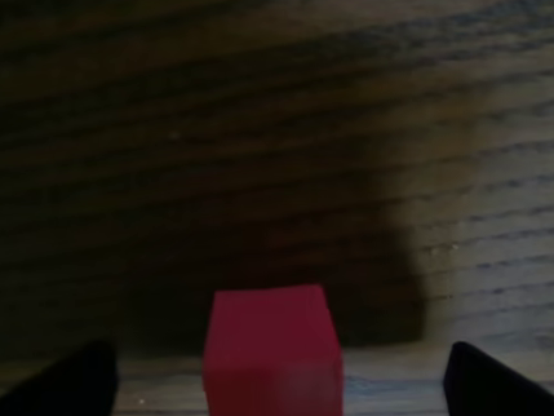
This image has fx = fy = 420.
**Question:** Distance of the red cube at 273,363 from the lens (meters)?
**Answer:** About 0.075 meters.

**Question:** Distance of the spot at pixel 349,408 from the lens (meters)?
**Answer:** About 0.116 meters.

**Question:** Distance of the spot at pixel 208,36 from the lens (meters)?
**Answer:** About 0.083 meters.

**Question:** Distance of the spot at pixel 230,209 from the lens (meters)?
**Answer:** About 0.096 meters.

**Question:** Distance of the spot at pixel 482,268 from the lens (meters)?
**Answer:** About 0.104 meters.

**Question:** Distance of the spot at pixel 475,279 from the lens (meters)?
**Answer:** About 0.106 meters.

